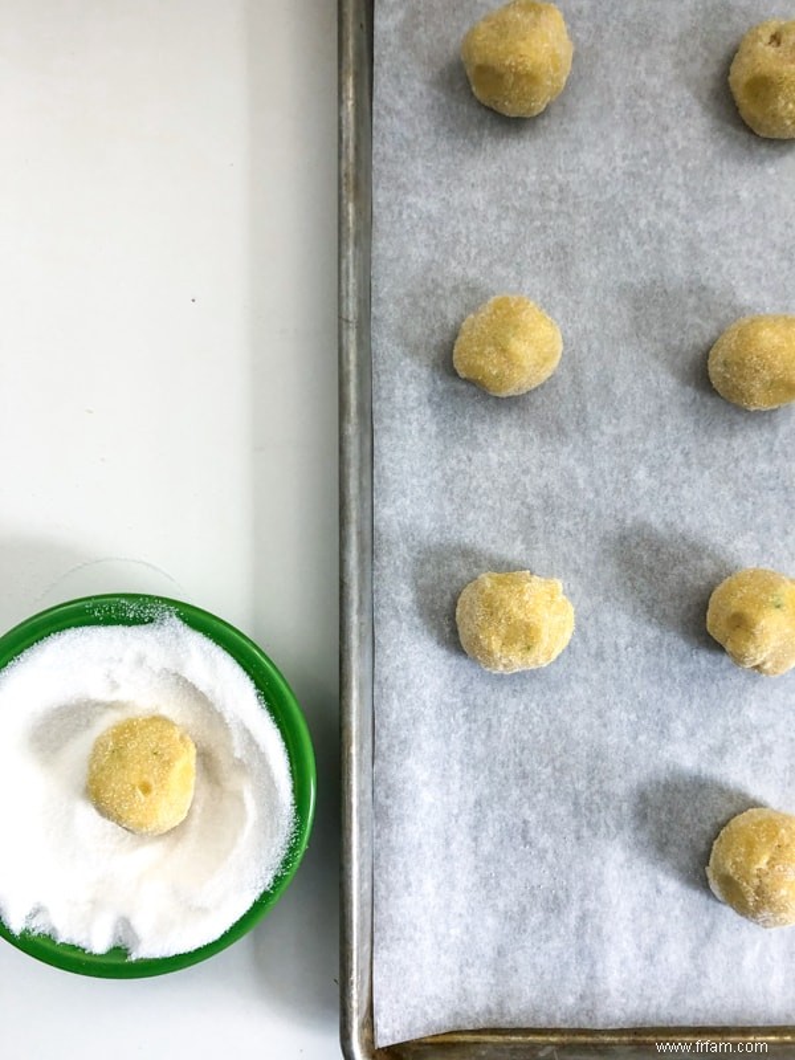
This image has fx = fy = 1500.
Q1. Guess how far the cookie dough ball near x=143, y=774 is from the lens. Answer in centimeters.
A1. 44.8 centimeters

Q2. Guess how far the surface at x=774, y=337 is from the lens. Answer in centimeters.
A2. 45.9 centimeters

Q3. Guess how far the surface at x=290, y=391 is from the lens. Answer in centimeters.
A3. 49.0 centimeters

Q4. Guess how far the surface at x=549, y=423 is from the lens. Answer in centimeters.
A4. 47.8 centimeters

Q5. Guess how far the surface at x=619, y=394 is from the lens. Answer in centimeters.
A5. 47.8 centimeters

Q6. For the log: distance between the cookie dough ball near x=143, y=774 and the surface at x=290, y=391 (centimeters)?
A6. 13.2 centimeters

